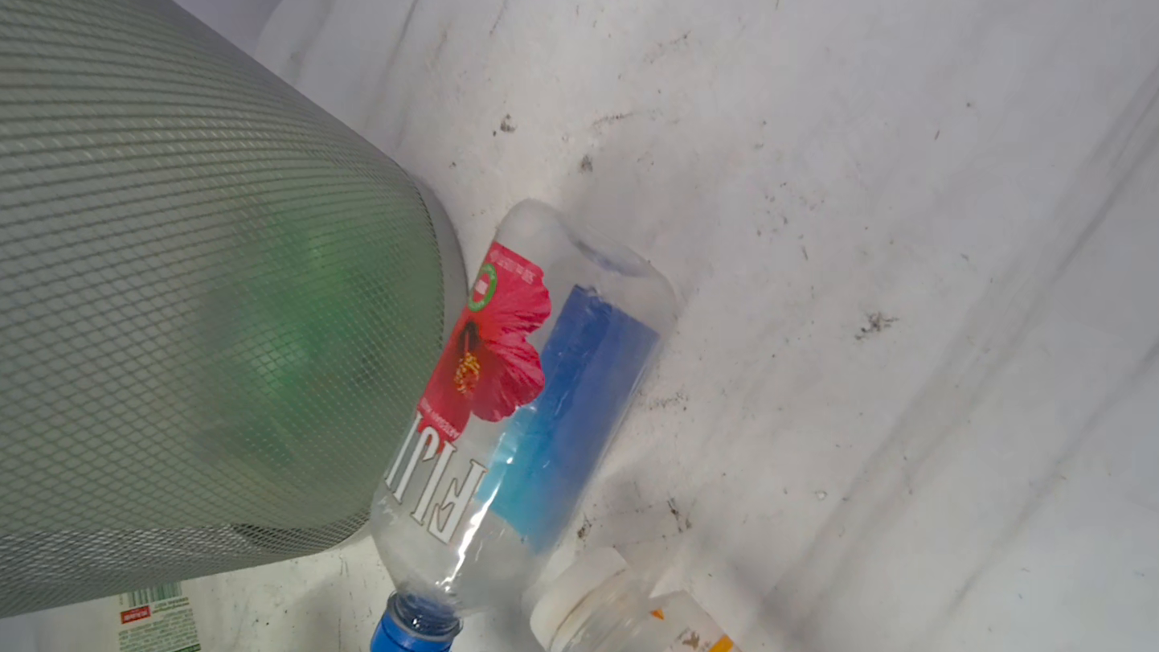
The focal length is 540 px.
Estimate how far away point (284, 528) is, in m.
0.236
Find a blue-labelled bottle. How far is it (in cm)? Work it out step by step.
Pixel: (565, 323)
Edge pixels: (416, 414), (577, 499)
Size in pixels = sqrt((577 - 416)**2 + (499 - 414)**2) = 182 px
Actual size ~ 6.5 cm
Depth = focal length * actual size / size in pixels = 540 * 6.5 / 182 = 19.3 cm
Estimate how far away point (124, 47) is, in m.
0.151
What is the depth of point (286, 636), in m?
0.310
